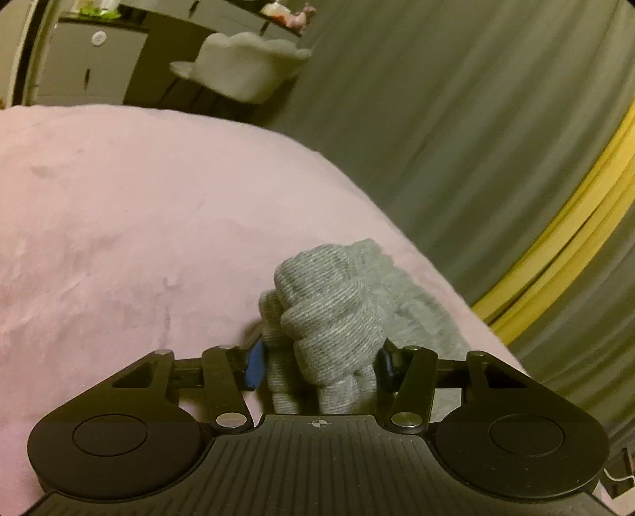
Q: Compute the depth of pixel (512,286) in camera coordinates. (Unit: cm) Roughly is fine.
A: It's about 99 centimeters away.
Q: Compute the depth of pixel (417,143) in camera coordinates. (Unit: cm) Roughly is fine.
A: It's about 107 centimeters away.
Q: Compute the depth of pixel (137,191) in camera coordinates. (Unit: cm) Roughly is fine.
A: It's about 20 centimeters away.
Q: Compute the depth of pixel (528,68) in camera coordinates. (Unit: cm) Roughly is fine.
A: It's about 74 centimeters away.
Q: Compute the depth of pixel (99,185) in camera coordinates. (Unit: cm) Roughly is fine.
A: It's about 18 centimeters away.
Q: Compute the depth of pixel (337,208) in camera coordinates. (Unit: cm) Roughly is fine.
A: It's about 39 centimeters away.
